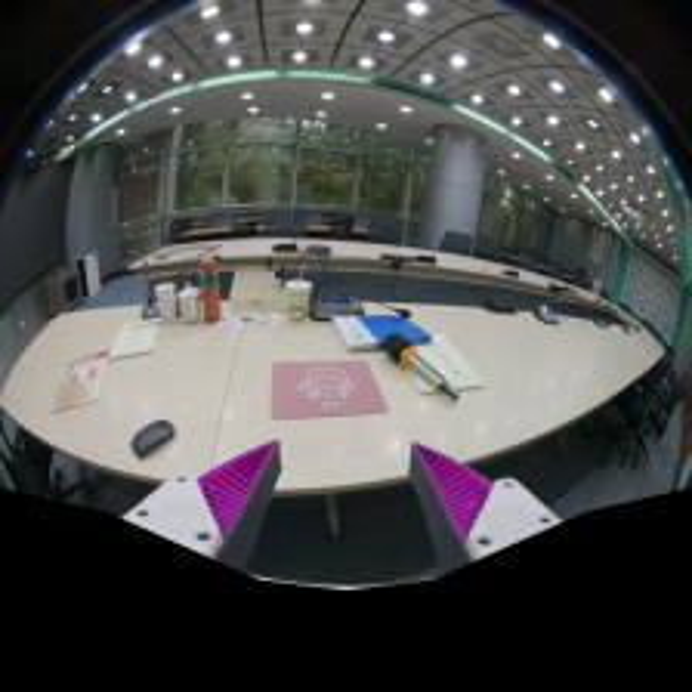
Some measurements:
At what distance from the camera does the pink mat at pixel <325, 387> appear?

About 645 mm.

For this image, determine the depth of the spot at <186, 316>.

About 844 mm.

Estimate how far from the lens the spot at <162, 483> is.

About 353 mm.

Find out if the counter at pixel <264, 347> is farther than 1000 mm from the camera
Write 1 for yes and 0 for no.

0

